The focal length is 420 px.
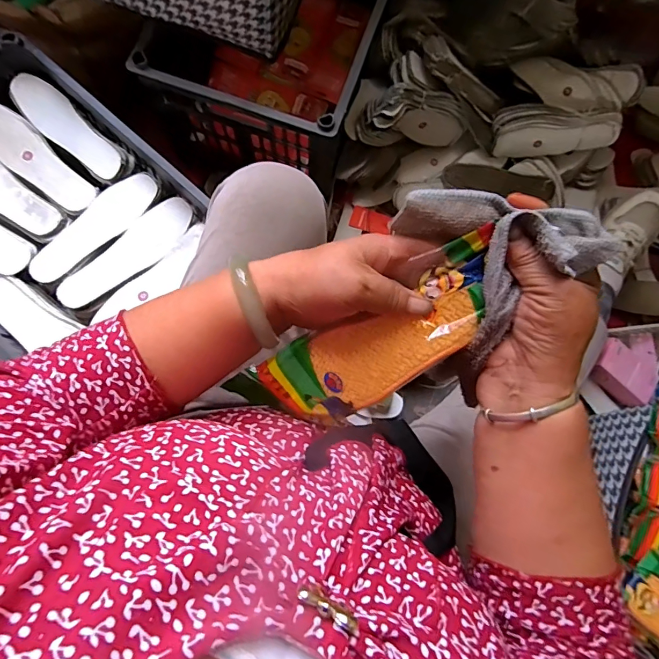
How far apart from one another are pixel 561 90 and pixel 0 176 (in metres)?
1.022

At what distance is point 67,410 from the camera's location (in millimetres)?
277

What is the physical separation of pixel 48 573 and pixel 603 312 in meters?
0.851

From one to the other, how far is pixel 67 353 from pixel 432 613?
274 millimetres

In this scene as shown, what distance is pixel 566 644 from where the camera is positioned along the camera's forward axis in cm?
26.4

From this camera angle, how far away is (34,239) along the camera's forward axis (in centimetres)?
66.4

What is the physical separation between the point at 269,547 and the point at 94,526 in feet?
0.264

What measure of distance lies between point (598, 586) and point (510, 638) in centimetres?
6.6

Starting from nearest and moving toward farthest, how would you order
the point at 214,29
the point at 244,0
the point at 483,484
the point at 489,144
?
the point at 483,484
the point at 244,0
the point at 214,29
the point at 489,144

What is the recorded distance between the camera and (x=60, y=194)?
664 millimetres

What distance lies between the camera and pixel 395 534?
253 millimetres

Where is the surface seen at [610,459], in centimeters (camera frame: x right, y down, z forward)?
(38.3, 17.8, 57.9)

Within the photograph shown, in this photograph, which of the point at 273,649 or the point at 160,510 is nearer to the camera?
the point at 273,649

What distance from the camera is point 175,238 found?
25.33 inches

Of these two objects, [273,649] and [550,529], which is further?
[550,529]

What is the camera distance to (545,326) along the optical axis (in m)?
0.261

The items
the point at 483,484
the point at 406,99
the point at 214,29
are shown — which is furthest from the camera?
the point at 406,99

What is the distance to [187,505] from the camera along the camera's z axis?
0.695 ft

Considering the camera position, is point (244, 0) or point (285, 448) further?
point (244, 0)

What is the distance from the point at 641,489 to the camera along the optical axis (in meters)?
0.512

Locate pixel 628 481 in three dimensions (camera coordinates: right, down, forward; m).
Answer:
(0.373, 0.189, 0.529)

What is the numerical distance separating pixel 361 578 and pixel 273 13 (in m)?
0.700

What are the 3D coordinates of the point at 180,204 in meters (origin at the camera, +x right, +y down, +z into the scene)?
(-0.233, -0.195, 0.662)
